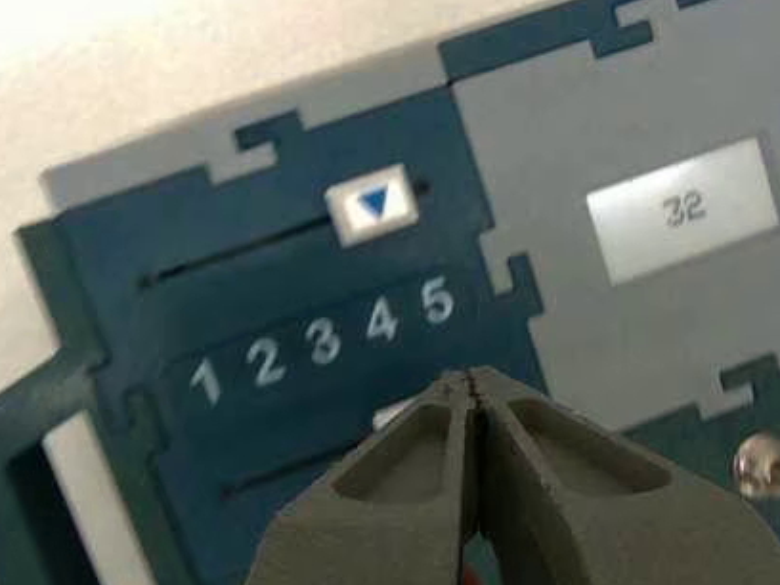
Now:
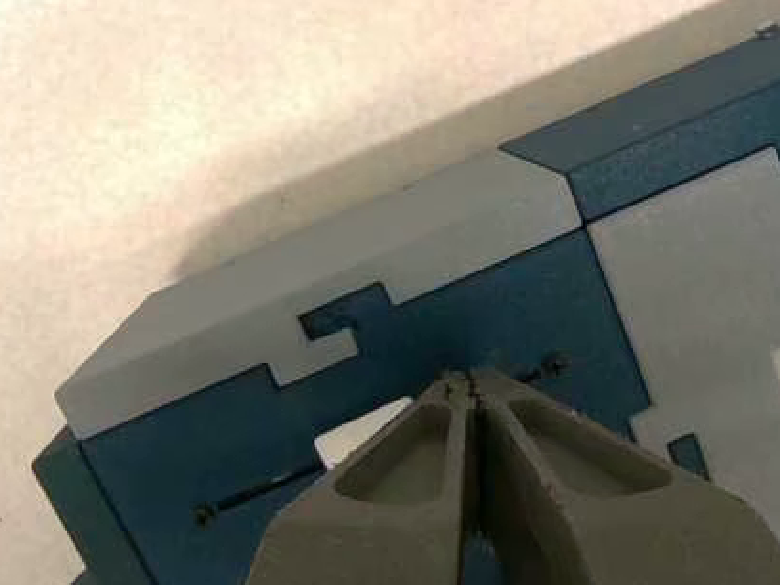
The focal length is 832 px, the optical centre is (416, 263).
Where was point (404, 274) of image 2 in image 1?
[314, 105]
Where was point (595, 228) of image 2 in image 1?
[457, 86]
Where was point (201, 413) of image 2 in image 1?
[152, 200]
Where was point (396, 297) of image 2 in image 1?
[307, 122]
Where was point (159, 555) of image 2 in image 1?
[107, 314]
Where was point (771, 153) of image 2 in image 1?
[586, 44]
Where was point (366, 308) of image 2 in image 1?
[285, 129]
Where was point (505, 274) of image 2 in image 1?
[389, 114]
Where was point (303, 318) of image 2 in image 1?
[237, 132]
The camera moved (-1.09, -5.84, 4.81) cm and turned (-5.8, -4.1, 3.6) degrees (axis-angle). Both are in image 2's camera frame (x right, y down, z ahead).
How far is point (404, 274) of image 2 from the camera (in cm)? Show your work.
In image 1: (314, 105)
Lens distortion: small
With the camera's turn undone = (314, 105) rotated by (5.8, 4.1, -3.6) degrees = (360, 22)
Parallax in y = 22 − 274 = -252 px
Pixels from centre = 22 − 263 = -241 px
Depth = (focal length × move down − pixels from centre × move ahead) / parallax = (832 × (-5.84) − (-241) × 4.81) / (-252) = (-4858.88 − (-1159.21)) / (-252) = -3699.67 / (-252) = 14.7 cm
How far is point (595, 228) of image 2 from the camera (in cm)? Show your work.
In image 1: (457, 86)
Lens distortion: small
With the camera's turn undone = (457, 86) rotated by (5.8, 4.1, -3.6) degrees = (505, -10)
Parallax in y = -10 − 228 = -238 px
Pixels from centre = -10 − 263 = -273 px
Depth = (focal length × move down − pixels from centre × move ahead) / parallax = (832 × (-5.84) − (-273) × 4.81) / (-238) = (-4858.88 − (-1313.13)) / (-238) = -3545.75 / (-238) = 14.9 cm
